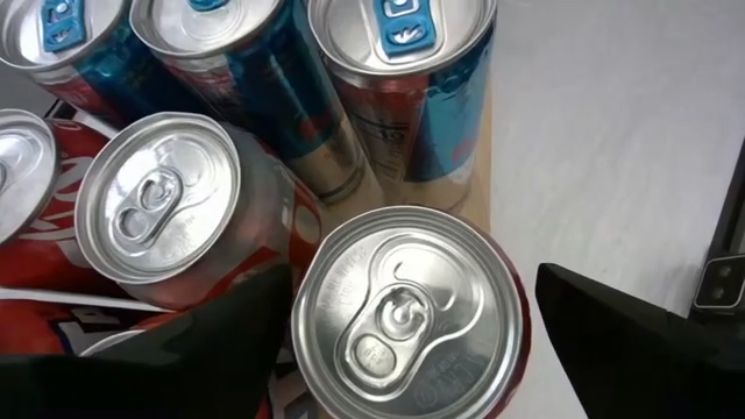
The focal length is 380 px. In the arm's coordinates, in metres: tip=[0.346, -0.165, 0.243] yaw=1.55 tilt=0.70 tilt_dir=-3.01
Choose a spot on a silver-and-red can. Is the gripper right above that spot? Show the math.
Silver-and-red can: pixel (198, 213)
Spot straight below the gripper: (410, 279)
Offset right in the picture ≈ -0.058 m
Offset up in the picture ≈ 0.018 m
Picture right, in the arm's axes = (cos(yaw), sin(yaw)) = (cos(1.55), sin(1.55)) = (0.021, 1.000)
Picture up, in the arm's axes = (-sin(yaw), cos(yaw)) = (-1.000, 0.021)
Move = offset right · picture right + offset up · picture up = -0.058 · (0.021, 1.000) + 0.018 · (-1.000, 0.021) = (-0.019, -0.058) m
Goal = tip + move = (0.346, -0.165) + (-0.019, -0.058) = (0.327, -0.223) m
Length of the move = √((-0.019)² + (-0.058)²) = 0.061 m
Lined up (within 0.02 m)? 0.061 ≥ 0.02, so no
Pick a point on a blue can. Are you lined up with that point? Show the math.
Blue can: pixel (73, 45)
Spot straight below the gripper: (410, 279)
Offset right in the picture ≈ -0.108 m
Offset up in the picture ≈ 0.075 m
Picture right, in the arm's axes = (cos(yaw), sin(yaw)) = (cos(1.55), sin(1.55)) = (0.021, 1.000)
Picture up, in the arm's axes = (-sin(yaw), cos(yaw)) = (-1.000, 0.021)
Move = offset right · picture right + offset up · picture up = -0.108 · (0.021, 1.000) + 0.075 · (-1.000, 0.021) = (-0.077, -0.106) m
Goal = tip + move = (0.346, -0.165) + (-0.077, -0.106) = (0.269, -0.271) m
Length of the move = √((-0.077)² + (-0.106)²) = 0.131 m
Lined up (within 0.02 m)? 0.131 ≥ 0.02, so no
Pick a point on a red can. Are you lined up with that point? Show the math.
Red can: pixel (44, 327)
Spot straight below the gripper: (410, 279)
Offset right in the picture ≈ -0.115 m
Offset up in the picture ≈ -0.012 m
Picture right, in the arm's axes = (cos(yaw), sin(yaw)) = (cos(1.55), sin(1.55)) = (0.021, 1.000)
Picture up, in the arm's axes = (-sin(yaw), cos(yaw)) = (-1.000, 0.021)
Move = offset right · picture right + offset up · picture up = -0.115 · (0.021, 1.000) + (-0.012) · (-1.000, 0.021) = (0.010, -0.115) m
Goal = tip + move = (0.346, -0.165) + (0.010, -0.115) = (0.356, -0.280) m
Length of the move = √(0.010² + (-0.115)²) = 0.115 m
Lined up (within 0.02 m)? 0.115 ≥ 0.02, so no
